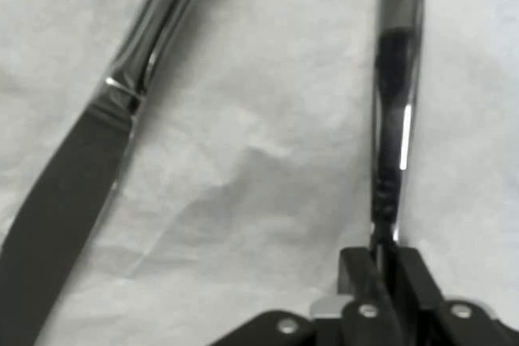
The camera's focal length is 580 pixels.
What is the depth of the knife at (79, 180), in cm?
15.7
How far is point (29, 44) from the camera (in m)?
0.153
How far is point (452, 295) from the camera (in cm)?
18.1
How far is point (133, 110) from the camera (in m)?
0.157
